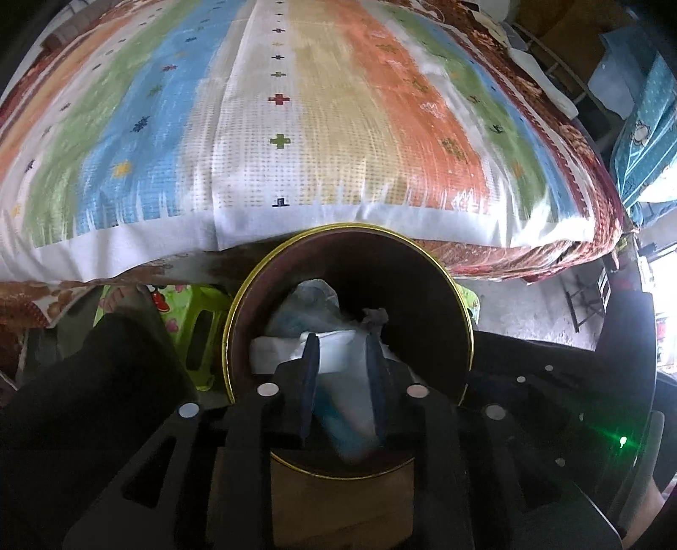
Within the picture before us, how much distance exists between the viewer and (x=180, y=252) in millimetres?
197

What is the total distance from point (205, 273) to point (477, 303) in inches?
23.32

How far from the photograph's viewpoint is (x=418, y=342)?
328 mm

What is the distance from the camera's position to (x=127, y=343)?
23.7cm

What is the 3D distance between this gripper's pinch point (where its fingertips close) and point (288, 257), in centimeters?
12.4

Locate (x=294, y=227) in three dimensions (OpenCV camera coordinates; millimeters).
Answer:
(-41, -45, 218)

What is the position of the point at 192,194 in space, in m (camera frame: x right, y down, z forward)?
(-0.116, -0.066, 0.169)

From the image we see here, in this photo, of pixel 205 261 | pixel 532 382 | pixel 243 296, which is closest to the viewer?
pixel 532 382

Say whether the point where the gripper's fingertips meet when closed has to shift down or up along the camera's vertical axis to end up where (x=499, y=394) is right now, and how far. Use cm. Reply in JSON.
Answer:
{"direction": "down", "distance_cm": 4.8}

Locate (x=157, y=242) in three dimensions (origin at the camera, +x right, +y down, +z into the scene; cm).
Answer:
(-15.6, -3.2, 17.8)

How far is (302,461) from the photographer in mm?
188

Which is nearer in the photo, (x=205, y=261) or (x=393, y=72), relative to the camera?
(x=205, y=261)

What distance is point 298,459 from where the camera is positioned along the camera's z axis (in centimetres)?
18.8

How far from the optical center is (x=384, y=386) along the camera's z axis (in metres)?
0.081

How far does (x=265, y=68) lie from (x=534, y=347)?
451 millimetres

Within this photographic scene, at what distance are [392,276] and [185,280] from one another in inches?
9.95

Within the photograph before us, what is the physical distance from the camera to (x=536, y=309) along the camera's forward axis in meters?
1.016

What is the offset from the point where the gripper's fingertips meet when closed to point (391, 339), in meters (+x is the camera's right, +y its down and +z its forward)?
(0.074, 0.055, 0.252)

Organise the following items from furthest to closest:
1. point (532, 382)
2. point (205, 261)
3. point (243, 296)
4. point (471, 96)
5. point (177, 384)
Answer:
point (471, 96) > point (177, 384) > point (205, 261) > point (243, 296) > point (532, 382)

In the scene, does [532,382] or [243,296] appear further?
[243,296]

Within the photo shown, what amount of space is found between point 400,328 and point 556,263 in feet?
1.301

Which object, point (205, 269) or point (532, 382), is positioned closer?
point (532, 382)

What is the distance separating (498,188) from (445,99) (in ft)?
0.525

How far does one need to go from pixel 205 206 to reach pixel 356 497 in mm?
339

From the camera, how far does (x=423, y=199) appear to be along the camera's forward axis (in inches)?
9.28

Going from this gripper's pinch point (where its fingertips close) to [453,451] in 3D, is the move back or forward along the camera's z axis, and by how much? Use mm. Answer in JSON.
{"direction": "back", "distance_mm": 81}

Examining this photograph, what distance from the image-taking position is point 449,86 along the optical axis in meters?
0.323
